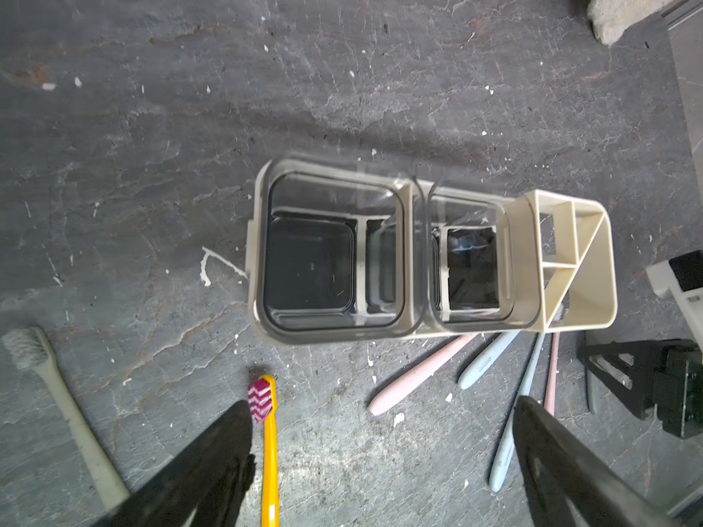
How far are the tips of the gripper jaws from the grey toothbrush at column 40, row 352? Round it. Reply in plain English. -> Approximately 20 cm.
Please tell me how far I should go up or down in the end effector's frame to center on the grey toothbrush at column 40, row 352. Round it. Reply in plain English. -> Go 3 cm down.
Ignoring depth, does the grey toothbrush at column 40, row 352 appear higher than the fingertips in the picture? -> Yes.
